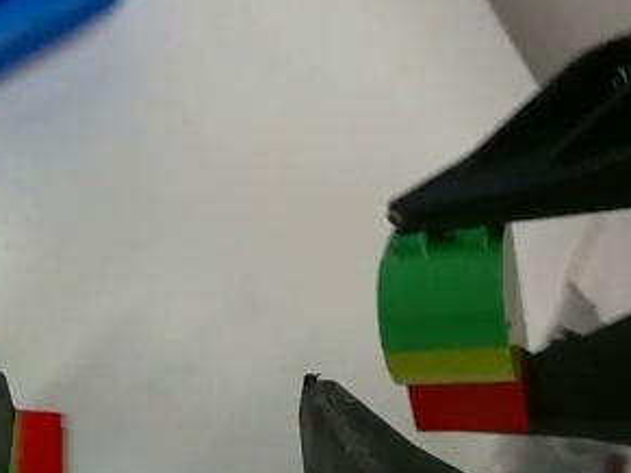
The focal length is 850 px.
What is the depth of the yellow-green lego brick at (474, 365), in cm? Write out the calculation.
Actual span ≈ 3.4 cm
Endpoints: (389, 370), (523, 363)
Span in pixels = sqrt((523 - 389)^2 + (370 - 363)^2) = 134 px
Distance from the camera = focal length * actual span / span in pixels = 850 * 3.4 / 134 = 21.6 cm
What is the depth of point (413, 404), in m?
0.246
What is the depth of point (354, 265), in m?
0.524
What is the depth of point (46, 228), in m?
0.393
